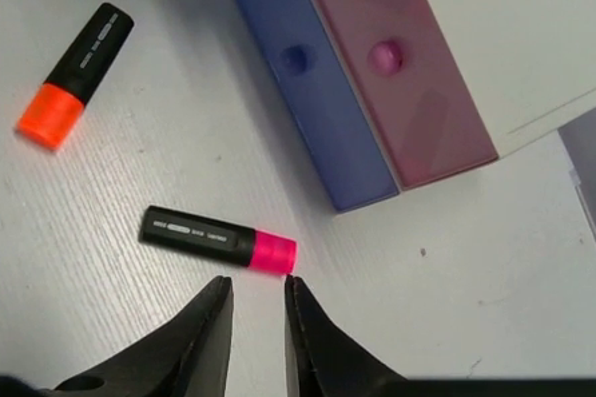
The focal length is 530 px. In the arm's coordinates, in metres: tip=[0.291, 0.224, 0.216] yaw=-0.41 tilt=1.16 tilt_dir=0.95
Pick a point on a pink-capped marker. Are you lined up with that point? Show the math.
Pink-capped marker: pixel (221, 241)
Where the gripper would land, going straight down: (129, 323)
Gap right in the picture ≈ 0.052 m
Gap up in the picture ≈ 0.054 m
Picture right, in the arm's axes = (cos(yaw), sin(yaw)) = (cos(-0.41), sin(-0.41)) = (0.917, -0.399)
Picture up, in the arm's axes = (-sin(yaw), cos(yaw)) = (0.399, 0.917)
Move = gap right × picture right + gap up × picture up = 0.052 × (0.917, -0.399) + 0.054 × (0.399, 0.917) = (0.069, 0.029) m
Target = tip + move = (0.291, 0.224) + (0.069, 0.029) = (0.360, 0.253) m
Length of the move = √(0.069² + 0.029²) = 0.075 m
Lined up (within 0.02 m)? 0.075 ≥ 0.02, so no
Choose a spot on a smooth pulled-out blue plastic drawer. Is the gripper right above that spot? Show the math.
Smooth pulled-out blue plastic drawer: pixel (277, 7)
Where the gripper would land, going straight down: (129, 323)
Gap right in the picture ≈ 0.074 m
Gap up in the picture ≈ 0.213 m
Picture right, in the arm's axes = (cos(yaw), sin(yaw)) = (cos(-0.41), sin(-0.41)) = (0.917, -0.399)
Picture up, in the arm's axes = (-sin(yaw), cos(yaw)) = (0.399, 0.917)
Move = gap right × picture right + gap up × picture up = 0.074 × (0.917, -0.399) + 0.213 × (0.399, 0.917) = (0.153, 0.166) m
Target = tip + move = (0.291, 0.224) + (0.153, 0.166) = (0.444, 0.390) m
Length of the move = √(0.153² + 0.166²) = 0.226 m
Lined up (within 0.02 m)? 0.226 ≥ 0.02, so no
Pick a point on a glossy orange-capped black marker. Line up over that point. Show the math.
Glossy orange-capped black marker: pixel (63, 96)
Where the gripper would land, going straight down: (129, 323)
Gap right in the picture ≈ -0.053 m
Gap up in the picture ≈ 0.133 m
Picture right, in the arm's axes = (cos(yaw), sin(yaw)) = (cos(-0.41), sin(-0.41)) = (0.917, -0.399)
Picture up, in the arm's axes = (-sin(yaw), cos(yaw)) = (0.399, 0.917)
Move = gap right × picture right + gap up × picture up = -0.053 × (0.917, -0.399) + 0.133 × (0.399, 0.917) = (0.004, 0.143) m
Target = tip + move = (0.291, 0.224) + (0.004, 0.143) = (0.295, 0.367) m
Length of the move = √(0.004² + 0.143²) = 0.143 m
Lined up before the move (within 0.02 m)? 0.143 ≥ 0.02, so no
